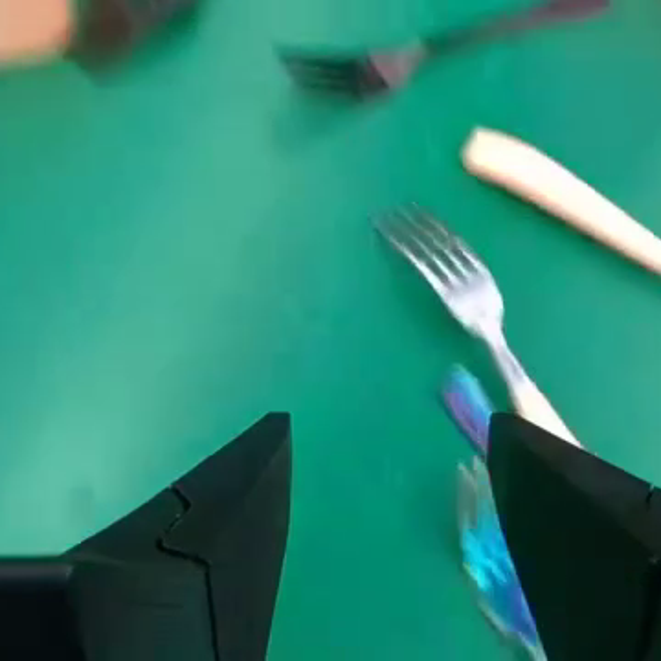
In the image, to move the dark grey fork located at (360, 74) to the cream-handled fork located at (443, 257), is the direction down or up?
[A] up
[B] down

B

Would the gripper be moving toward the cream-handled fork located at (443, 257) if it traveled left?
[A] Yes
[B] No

B

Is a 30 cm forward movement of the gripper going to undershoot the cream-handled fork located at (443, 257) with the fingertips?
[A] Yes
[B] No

B

